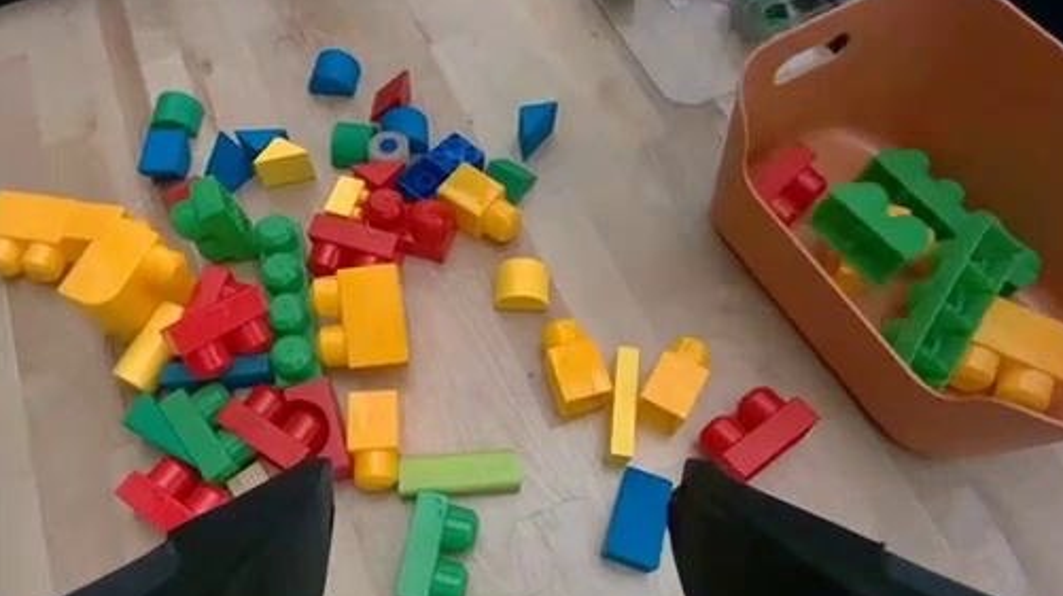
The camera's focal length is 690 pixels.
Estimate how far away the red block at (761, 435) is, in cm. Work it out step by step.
Real span ≈ 3.7 cm
Edges: (739, 407), (777, 455)
Span in pixels = √((777 − 739)² + (455 − 407)²) = 61 px
Depth = focal length × real span ÷ span in pixels = 690 × 3.7 ÷ 61 = 41.9 cm
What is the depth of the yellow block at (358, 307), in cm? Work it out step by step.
Real span ≈ 6.7 cm
Edges: (354, 267), (365, 366)
Span in pixels = √((365 − 354)² + (366 − 267)²) = 100 px
Depth = focal length × real span ÷ span in pixels = 690 × 6.7 ÷ 100 = 46.2 cm
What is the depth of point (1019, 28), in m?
0.405
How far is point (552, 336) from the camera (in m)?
0.448
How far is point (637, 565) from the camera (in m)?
0.395
